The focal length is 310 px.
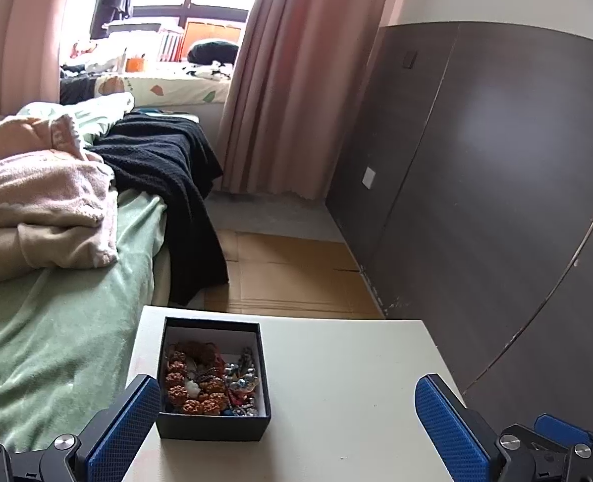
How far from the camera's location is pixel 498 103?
68.0 cm

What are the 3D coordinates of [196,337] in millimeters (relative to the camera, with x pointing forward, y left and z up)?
(308, 109, -103)

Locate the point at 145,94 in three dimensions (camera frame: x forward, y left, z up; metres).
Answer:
(1.342, 0.775, 0.807)

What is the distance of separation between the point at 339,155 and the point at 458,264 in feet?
3.50

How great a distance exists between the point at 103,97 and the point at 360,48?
1.25 metres

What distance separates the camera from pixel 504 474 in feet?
0.14

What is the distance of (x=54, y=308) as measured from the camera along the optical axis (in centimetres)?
30.6

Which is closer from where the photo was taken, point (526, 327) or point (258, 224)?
point (526, 327)

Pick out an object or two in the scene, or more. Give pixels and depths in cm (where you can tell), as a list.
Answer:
- white bench (333,462): 24.7 cm
- black box (214,384): 26.3 cm
- bed (11,348)

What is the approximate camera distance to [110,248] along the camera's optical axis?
0.42 metres

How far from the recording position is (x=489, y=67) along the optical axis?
69.9cm

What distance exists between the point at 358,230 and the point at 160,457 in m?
1.33

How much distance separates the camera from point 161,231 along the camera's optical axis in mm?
616

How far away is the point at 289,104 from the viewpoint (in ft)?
4.75

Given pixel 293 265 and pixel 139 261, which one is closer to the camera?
pixel 139 261

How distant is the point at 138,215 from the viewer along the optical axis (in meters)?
0.53

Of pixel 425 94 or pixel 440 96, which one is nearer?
pixel 440 96

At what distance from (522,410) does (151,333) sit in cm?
77.8
